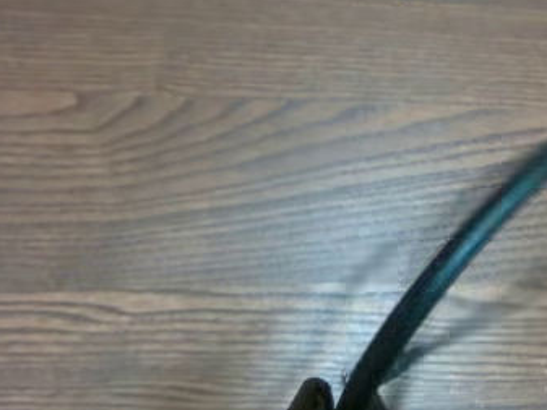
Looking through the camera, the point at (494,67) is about 0.354 meters away.
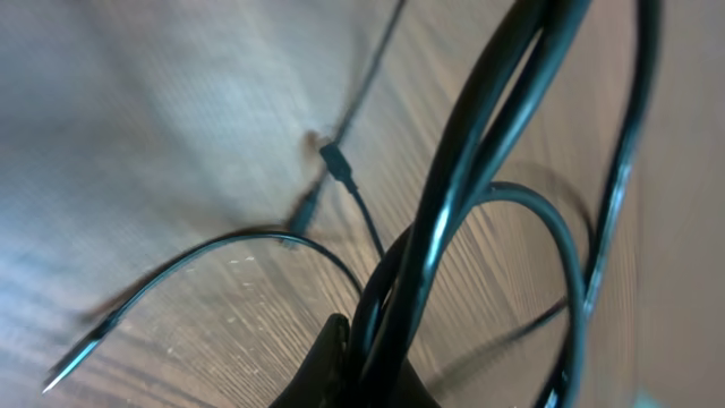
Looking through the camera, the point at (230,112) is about 0.216 meters away.
